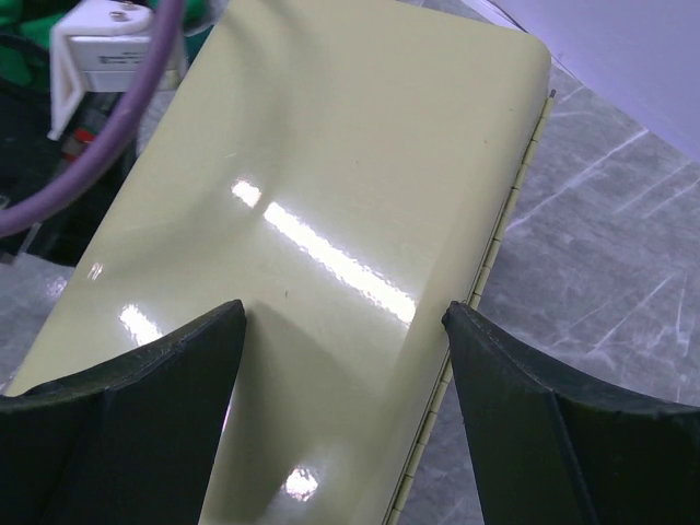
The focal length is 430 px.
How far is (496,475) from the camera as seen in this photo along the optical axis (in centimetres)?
9.8

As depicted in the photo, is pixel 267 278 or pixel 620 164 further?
pixel 620 164

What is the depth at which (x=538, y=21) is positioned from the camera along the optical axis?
16.01 inches

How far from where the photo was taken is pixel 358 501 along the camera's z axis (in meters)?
0.135

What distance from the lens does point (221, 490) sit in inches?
5.49

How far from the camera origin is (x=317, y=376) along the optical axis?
0.144 meters

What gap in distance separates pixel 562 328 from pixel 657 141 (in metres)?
0.194

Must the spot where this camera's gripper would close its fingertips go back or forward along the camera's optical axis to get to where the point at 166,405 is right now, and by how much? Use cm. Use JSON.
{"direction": "back", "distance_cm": 5.8}

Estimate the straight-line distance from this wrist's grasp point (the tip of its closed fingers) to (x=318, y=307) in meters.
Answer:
0.009

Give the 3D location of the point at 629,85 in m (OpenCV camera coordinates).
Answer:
(0.243, -0.157, 0.382)

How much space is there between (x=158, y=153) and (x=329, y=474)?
138 mm

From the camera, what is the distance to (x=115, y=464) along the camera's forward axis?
73 millimetres

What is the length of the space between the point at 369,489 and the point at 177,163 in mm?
140

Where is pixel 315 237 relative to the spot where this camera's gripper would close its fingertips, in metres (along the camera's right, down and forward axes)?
(-0.010, -0.027, 0.006)

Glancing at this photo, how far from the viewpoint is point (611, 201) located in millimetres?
367

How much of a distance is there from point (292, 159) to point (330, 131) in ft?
0.060

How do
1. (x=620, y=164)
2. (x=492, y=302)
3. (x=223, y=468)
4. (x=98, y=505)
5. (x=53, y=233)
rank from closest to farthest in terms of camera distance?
(x=98, y=505) → (x=223, y=468) → (x=53, y=233) → (x=492, y=302) → (x=620, y=164)

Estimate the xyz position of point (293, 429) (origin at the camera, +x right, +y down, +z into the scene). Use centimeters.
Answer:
(-2.1, 5.6, 14.1)

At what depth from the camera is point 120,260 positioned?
0.164 metres

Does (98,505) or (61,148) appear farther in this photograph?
(61,148)

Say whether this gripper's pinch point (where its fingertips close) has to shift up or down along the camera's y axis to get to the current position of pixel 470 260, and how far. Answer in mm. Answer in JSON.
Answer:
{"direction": "up", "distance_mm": 18}

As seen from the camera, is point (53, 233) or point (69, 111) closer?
point (69, 111)

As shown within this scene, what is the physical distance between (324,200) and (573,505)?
12.0 centimetres

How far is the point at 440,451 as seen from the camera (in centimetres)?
32.4

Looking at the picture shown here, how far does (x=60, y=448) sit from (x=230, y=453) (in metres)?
0.090

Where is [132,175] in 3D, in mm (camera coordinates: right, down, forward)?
(-92, -35, 174)

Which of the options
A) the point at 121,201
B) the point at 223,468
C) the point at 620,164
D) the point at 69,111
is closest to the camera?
the point at 223,468
